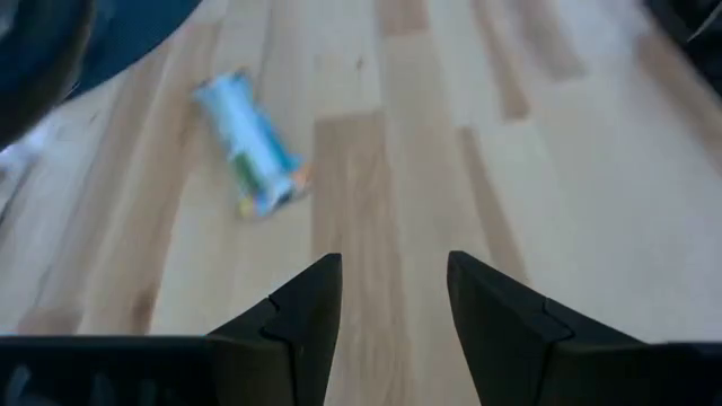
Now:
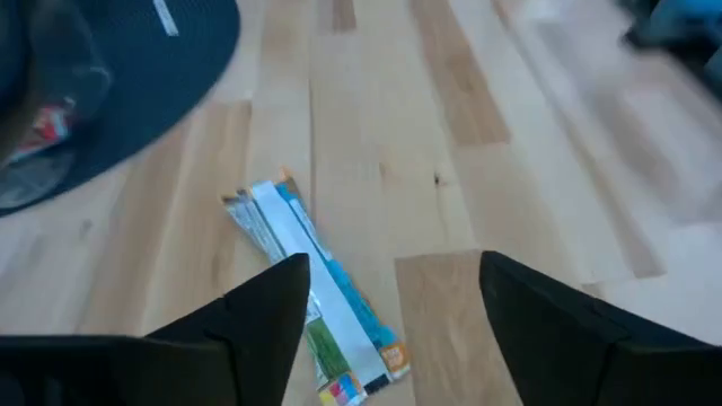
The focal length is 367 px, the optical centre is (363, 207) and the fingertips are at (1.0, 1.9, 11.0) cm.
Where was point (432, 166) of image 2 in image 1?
[358, 54]
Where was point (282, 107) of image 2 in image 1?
[246, 20]
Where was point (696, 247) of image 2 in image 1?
[569, 97]
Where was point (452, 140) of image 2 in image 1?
[379, 32]
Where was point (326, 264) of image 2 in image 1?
[257, 118]
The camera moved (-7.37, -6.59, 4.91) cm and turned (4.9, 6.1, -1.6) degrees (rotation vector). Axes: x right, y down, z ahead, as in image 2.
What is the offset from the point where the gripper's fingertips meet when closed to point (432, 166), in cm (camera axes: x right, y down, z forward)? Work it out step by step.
Same point in image 1: (358, 54)
Lens distortion: small
With the camera's turn undone = (358, 54) rotated by (-4.9, -6.1, 1.6) degrees = (323, 88)
Disparity in x = 323 − 432 = -109 px
Pixels from centre = 323 − 363 = -40 px
Depth = (focal length × move right − pixels from centre × move ahead) ÷ disparity = (367 × (-7.37) − (-40) × 4.91) ÷ (-109) = (-2704.79 − (-196.4)) ÷ (-109) = -2508.39 ÷ (-109) = 23.0 cm
Right of the camera = (x − centre x) × depth ÷ focal length = (432 − 363) × 23.0 ÷ 367 = 4.3 cm
Down from the camera = (y − centre y) × depth ÷ focal length = (166 − 207) × 23.0 ÷ 367 = -2.6 cm
From the fingertips = (right, down, depth) − fingertips = (4.3, -2.6, 23.0) − (1.0, 1.9, 11.0) = (3.3, -4.5, 12.0) cm
Between the fingers? no
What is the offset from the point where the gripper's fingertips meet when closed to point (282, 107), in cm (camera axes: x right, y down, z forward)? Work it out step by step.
Same point in image 1: (246, 20)
Lens distortion: small
With the camera's turn undone = (246, 20) rotated by (-4.9, -6.1, 1.6) degrees = (212, 48)
Disparity in x = 212 − 282 = -70 px
Pixels from centre = 212 − 363 = -151 px
Depth = (focal length × move right − pixels from centre × move ahead) ÷ disparity = (367 × (-7.37) − (-151) × 4.91) ÷ (-70) = (-2704.79 − (-741.41)) ÷ (-70) = -1963.38 ÷ (-70) = 28.0 cm
Right of the camera = (x − centre x) × depth ÷ focal length = (282 − 363) × 28.0 ÷ 367 = -6.2 cm
Down from the camera = (y − centre y) × depth ÷ focal length = (107 − 207) × 28.0 ÷ 367 = -7.6 cm
From the fingertips = (right, down, depth) − fingertips = (-6.2, -7.6, 28.0) − (1.0, 1.9, 11.0) = (-7.2, -9.5, 17.0) cm
Between the fingers? no
